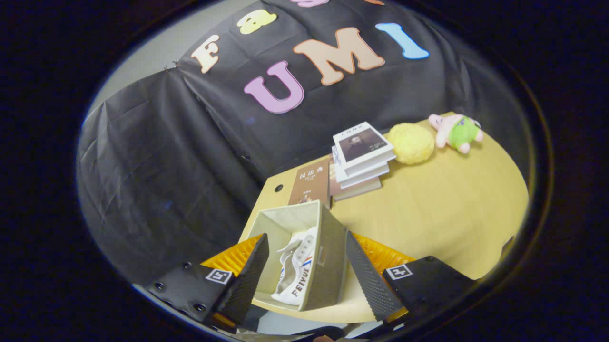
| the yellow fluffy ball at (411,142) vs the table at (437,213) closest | table |
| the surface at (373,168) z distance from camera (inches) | 16.9 |
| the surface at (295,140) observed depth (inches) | 36.3 |
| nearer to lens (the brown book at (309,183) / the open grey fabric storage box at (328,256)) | open grey fabric storage box |
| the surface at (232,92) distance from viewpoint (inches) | 29.1 |
